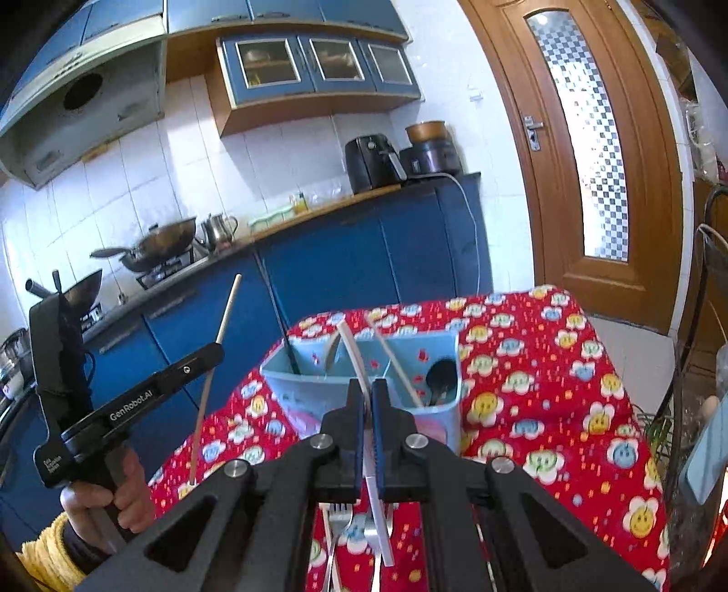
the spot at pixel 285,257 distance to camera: 806 millimetres
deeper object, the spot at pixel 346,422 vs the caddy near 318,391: The caddy near 318,391
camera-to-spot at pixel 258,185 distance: 1147 millimetres
